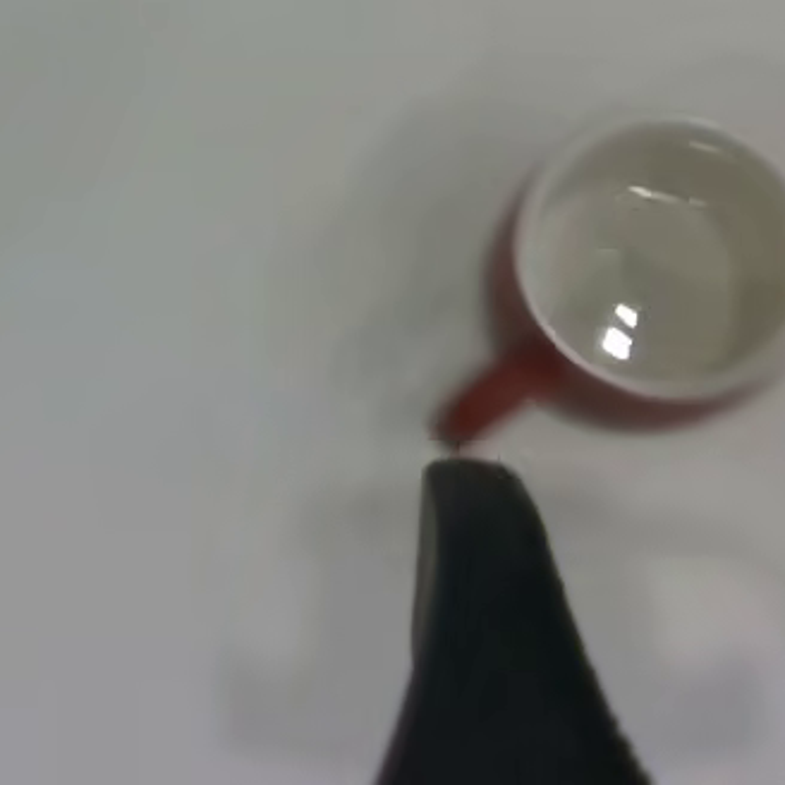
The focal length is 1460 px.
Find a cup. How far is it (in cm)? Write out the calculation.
Location: (656, 264)
Edge pixels: (601, 127), (632, 424)
Apparent size = √((632 - 601)² + (424 - 127)²) = 299 px
Actual size ≈ 9.9 cm
Depth = focal length · actual size / apparent size = 1460 · 9.9 / 299 = 48.3 cm
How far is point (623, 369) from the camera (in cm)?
47.9
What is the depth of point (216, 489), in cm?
51.3
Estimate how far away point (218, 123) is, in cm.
54.2
